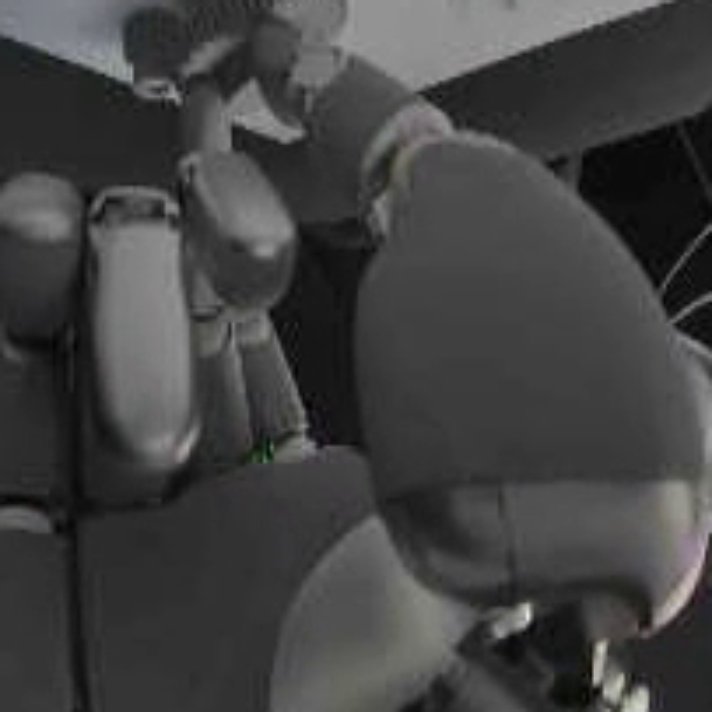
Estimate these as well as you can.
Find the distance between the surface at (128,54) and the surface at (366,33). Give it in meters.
My estimate is 0.102 meters.

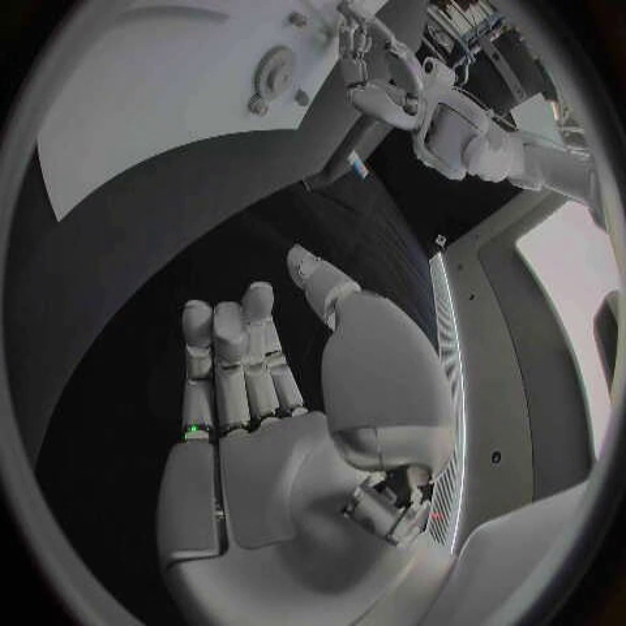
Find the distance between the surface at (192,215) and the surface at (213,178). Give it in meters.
My estimate is 0.063 meters.

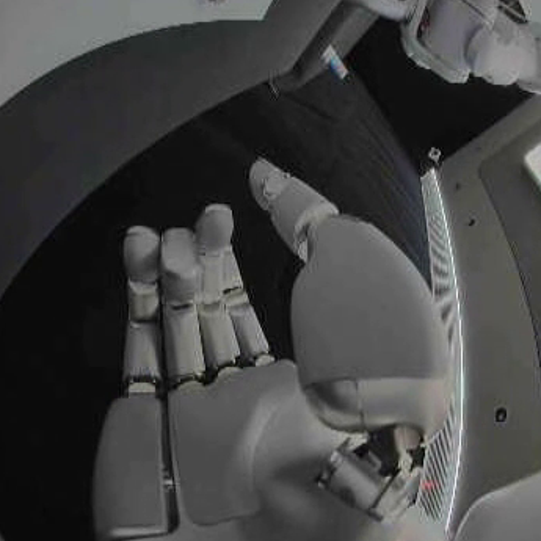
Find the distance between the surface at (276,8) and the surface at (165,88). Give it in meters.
My estimate is 0.248 meters.

